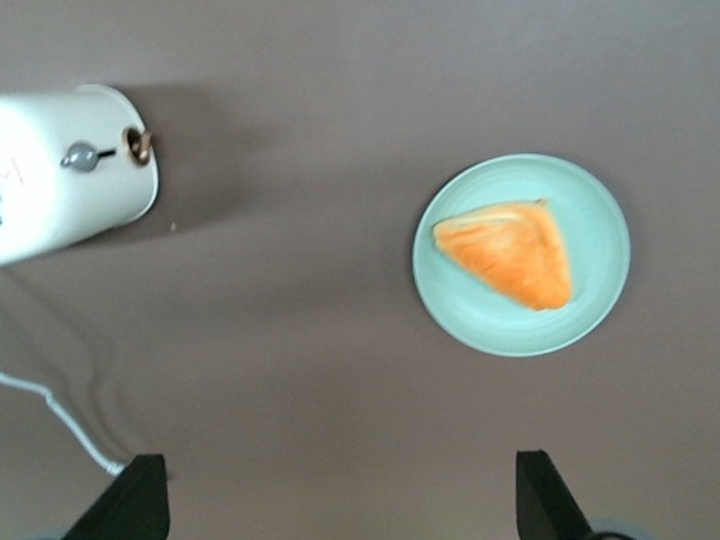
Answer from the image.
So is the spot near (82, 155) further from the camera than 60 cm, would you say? No
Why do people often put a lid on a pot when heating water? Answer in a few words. To keep the heat in
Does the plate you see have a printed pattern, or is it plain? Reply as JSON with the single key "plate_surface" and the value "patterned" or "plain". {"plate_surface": "plain"}
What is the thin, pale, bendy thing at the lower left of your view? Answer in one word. Cord
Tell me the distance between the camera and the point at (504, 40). 51.7 cm
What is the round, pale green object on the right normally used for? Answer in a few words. Serving food
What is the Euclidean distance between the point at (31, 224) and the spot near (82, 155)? 6.6 cm
